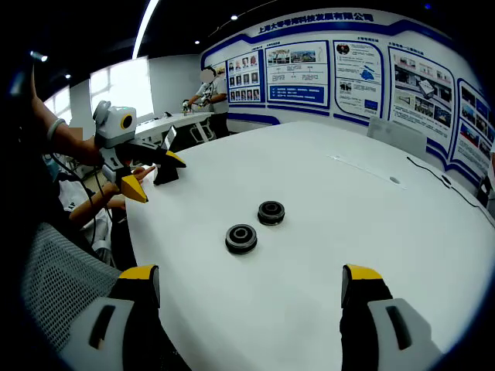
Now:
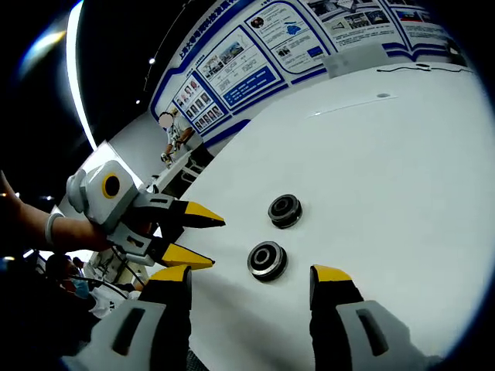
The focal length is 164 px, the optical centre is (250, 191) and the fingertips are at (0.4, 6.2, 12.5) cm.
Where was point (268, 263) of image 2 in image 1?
[242, 241]
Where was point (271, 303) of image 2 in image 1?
[229, 269]
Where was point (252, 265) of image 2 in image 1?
[230, 235]
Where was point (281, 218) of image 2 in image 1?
[266, 216]
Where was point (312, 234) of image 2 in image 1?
[284, 240]
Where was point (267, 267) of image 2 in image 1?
[240, 243]
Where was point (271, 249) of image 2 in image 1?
[250, 232]
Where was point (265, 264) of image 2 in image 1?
[240, 240]
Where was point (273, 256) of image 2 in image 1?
[248, 238]
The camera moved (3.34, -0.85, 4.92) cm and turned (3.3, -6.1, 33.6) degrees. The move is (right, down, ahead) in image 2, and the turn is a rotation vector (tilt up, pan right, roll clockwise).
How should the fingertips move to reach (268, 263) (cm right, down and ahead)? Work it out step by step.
In image 1: (242, 241)
Lens distortion: small
Without the rotation = (242, 241) rotated by (-3.3, 6.1, -33.6) degrees = (291, 242)
Disparity in x = 291 - 268 = 23 px
Pixels from centre = 291 - 250 = 41 px
Depth = (focal length · move right - pixels from centre · move ahead) / disparity = (164 · 3.34 - 41 · 4.92) / 23 = (547.76 - 201.72) / 23 = 346.04 / 23 = 15.0 cm
Right of the camera ≈ 1.8 cm
Down from the camera ≈ 7.2 cm
Offset = (right, down, depth) - fingertips = (1.8, 7.2, 15.0) - (0.4, 6.2, 12.5) = (1.4, 1.0, 2.5) cm
Between the fingers? no
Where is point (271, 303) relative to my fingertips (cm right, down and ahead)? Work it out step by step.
In image 1: (229, 269)
Lens distortion: too large to triangulate
Estimated depth ≈ 13.3 cm
Right of the camera ≈ 2.1 cm
Down from the camera ≈ 11.1 cm
Offset = (right, down, depth) - fingertips = (2.1, 11.1, 13.3) - (0.4, 6.2, 12.5) = (1.7, 4.9, 0.8) cm
Between the fingers? no
